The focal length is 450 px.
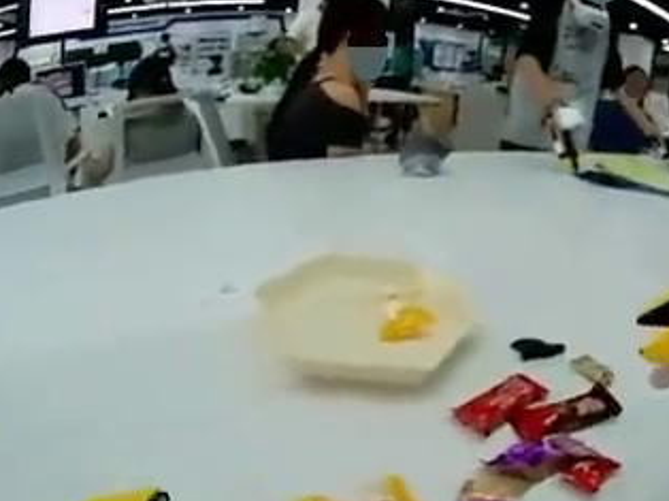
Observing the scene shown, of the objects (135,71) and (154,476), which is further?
(135,71)

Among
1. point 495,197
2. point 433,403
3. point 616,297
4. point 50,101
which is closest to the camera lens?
point 433,403

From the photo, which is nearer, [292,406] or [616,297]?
[292,406]

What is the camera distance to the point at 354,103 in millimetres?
1108

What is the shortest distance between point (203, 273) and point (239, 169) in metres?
0.528

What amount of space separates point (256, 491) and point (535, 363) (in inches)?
10.62

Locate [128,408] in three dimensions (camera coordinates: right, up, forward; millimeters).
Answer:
(-173, -123, 327)

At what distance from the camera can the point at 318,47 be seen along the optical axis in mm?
1192

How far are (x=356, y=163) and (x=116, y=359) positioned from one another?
797mm

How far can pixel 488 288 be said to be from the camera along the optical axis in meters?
0.508

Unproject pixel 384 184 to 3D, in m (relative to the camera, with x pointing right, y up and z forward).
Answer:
(0.099, 0.134, 0.906)

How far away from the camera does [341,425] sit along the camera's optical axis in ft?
1.042

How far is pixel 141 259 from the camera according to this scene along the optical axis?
58.2 centimetres

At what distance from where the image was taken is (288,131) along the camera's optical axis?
3.850 ft

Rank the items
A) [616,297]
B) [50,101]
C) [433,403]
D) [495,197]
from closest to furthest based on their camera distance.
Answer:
1. [433,403]
2. [616,297]
3. [495,197]
4. [50,101]

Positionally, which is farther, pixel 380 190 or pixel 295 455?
pixel 380 190

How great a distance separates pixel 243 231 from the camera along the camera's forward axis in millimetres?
666

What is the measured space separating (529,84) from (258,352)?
131.9 cm

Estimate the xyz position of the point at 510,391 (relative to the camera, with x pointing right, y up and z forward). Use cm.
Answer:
(13.8, -11.2, 32.8)

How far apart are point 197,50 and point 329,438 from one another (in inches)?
255.14

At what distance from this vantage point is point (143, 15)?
5539mm

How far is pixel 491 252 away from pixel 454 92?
435.5 cm

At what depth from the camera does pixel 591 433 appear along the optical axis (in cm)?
28.8
